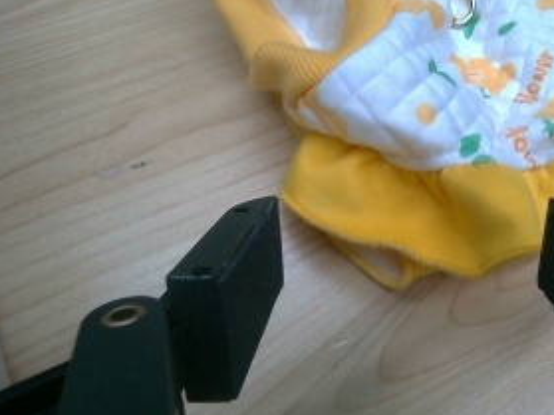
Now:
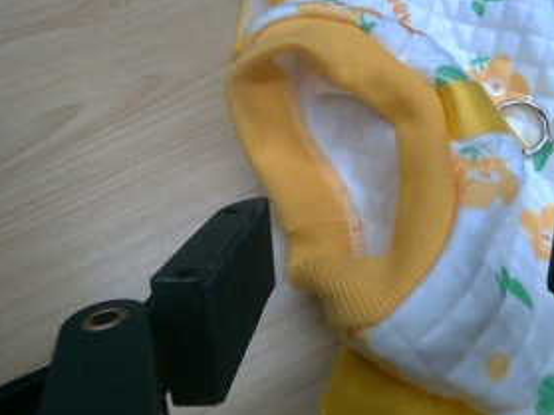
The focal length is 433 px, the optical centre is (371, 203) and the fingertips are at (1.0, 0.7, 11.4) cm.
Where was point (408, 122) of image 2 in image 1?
out of view
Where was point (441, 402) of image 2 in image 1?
[384, 167]
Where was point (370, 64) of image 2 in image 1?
out of view
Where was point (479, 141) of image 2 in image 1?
out of view
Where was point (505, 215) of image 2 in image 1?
[434, 31]
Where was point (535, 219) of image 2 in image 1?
[464, 62]
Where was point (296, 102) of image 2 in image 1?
out of view
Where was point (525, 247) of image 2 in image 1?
[454, 70]
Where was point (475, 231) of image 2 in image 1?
[407, 24]
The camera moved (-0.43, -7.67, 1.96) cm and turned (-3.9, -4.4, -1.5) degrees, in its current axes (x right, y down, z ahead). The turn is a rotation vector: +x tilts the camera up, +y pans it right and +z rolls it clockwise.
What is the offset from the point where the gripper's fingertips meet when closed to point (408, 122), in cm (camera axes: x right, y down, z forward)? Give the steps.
In image 1: out of view, so can't triangulate
Depth by eye ≈ 13.3 cm
Right of the camera = (x - centre x) · depth / focal length = (408 - 371) · 13.3 / 433 = 1.1 cm
Down from the camera = (y - centre y) · depth / focal length = (122 - 203) · 13.3 / 433 = -2.5 cm
Offset = (right, down, depth) - fingertips = (1.1, -2.5, 13.3) - (1.0, 0.7, 11.4) = (0.1, -3.2, 1.9) cm
Between the fingers? no
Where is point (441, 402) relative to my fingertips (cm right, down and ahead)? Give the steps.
In image 1: (384, 167)
Lens distortion: small
Without the rotation = (384, 167) rotated by (3.9, 4.4, 1.5) degrees = (419, 138)
Disparity in y = 138 - 402 = -264 px
Pixels from centre = 138 - 203 = -65 px
Depth = (focal length · move down - pixels from centre · move ahead) / disparity = (433 · (-7.67) - (-65) · 1.96) / (-264) = (-3321.11 - (-127.4)) / (-264) = -3193.71 / (-264) = 12.1 cm
Right of the camera = (x - centre x) · depth / focal length = (441 - 371) · 12.1 / 433 = 2.0 cm
Down from the camera = (y - centre y) · depth / focal length = (402 - 203) · 12.1 / 433 = 5.6 cm
Offset = (right, down, depth) - fingertips = (2.0, 5.6, 12.1) - (1.0, 0.7, 11.4) = (1.0, 4.9, 0.7) cm
Between the fingers? no
